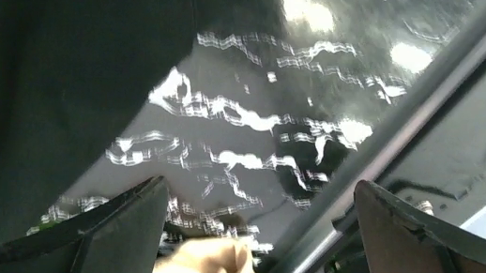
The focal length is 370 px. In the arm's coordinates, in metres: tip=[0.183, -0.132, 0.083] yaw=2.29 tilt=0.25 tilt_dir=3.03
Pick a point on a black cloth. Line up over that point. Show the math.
Black cloth: at (83, 3)
Spot straight below the gripper: (239, 94)
Error right in the picture: about -0.065 m
Error up in the picture: about 0.057 m
Picture right, in the arm's axes = (cos(yaw), sin(yaw)) = (cos(2.29), sin(2.29)) = (-0.659, 0.752)
Picture up, in the arm's axes = (-sin(yaw), cos(yaw)) = (-0.752, -0.659)
Move = error right * picture right + error up * picture up = -0.065 * (-0.659, 0.752) + 0.057 * (-0.752, -0.659) = (0.000, -0.086) m
Target = tip + move = (0.183, -0.132) + (0.000, -0.086) = (0.183, -0.218) m
Length of the move = sqrt(0.000^2 + (-0.086)^2) = 0.086 m
Lined up before the move (within 0.02 m)? 0.086 >= 0.02, so no
